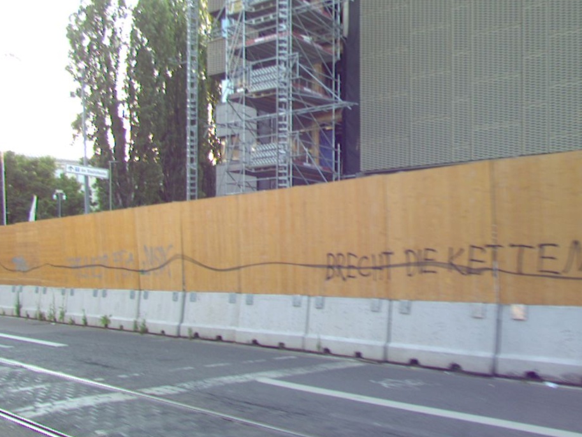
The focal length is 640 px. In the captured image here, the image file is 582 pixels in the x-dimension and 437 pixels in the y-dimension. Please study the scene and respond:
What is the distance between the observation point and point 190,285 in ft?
47.6

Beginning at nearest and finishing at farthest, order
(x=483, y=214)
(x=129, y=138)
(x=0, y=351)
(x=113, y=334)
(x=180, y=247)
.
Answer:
1. (x=483, y=214)
2. (x=0, y=351)
3. (x=180, y=247)
4. (x=113, y=334)
5. (x=129, y=138)

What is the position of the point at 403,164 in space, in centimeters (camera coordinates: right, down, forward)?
(467, -218, 2607)

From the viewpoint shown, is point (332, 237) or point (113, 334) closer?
point (332, 237)

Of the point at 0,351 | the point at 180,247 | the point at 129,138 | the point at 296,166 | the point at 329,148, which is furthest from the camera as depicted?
the point at 129,138

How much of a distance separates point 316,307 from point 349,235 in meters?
1.54

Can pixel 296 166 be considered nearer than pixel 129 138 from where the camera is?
Yes

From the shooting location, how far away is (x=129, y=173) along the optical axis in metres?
48.0

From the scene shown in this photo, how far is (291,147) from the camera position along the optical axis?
25483 mm

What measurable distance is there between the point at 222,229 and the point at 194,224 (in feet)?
3.06

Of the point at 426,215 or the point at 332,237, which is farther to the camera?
the point at 332,237

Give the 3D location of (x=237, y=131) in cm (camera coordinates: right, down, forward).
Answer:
(-236, -379, 2953)

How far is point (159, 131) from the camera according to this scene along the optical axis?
52105 mm

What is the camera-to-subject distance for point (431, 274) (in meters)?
9.63

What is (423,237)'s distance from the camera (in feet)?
32.0

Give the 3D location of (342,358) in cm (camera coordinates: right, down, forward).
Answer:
(89, 234, 1084)

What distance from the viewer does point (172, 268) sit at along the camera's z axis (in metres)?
15.0

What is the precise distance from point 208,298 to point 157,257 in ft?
6.91

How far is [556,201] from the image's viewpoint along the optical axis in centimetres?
819

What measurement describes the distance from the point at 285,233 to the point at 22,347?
5.89 metres

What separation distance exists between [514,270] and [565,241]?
0.82 meters

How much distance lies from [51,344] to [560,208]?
10.9 m

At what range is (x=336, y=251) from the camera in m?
11.2
